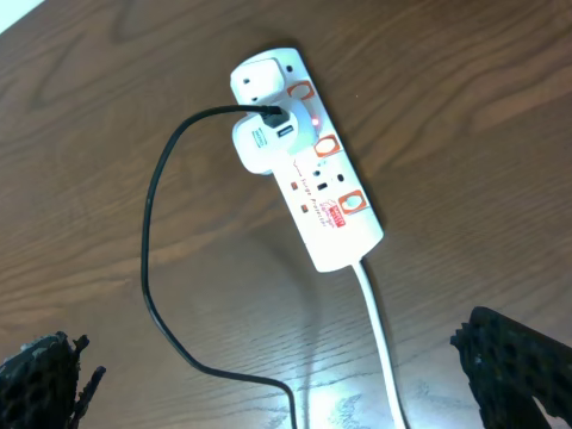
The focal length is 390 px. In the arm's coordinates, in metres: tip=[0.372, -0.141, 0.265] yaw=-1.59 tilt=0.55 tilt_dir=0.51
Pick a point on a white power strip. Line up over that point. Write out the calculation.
White power strip: at (340, 236)
Where the gripper would land: (341, 263)
Error right in the image ≈ 0.000 m
Error up in the image ≈ 0.024 m
Image right, in the arm's axes = (cos(yaw), sin(yaw)) = (cos(-1.59), sin(-1.59)) = (-0.019, -1.000)
Image up, in the arm's axes = (-sin(yaw), cos(yaw)) = (1.000, -0.019)
Move = error right * image right + error up * image up = 0.000 * (-0.019, -1.000) + 0.024 * (1.000, -0.019) = (0.024, 0.000) m
Goal = tip + move = (0.372, -0.141) + (0.024, 0.000) = (0.396, -0.141) m
Distance to move = sqrt(0.024^2 + 0.000^2) = 0.024 m
Lined up already (within 0.02 m)? 0.024 >= 0.02, so no
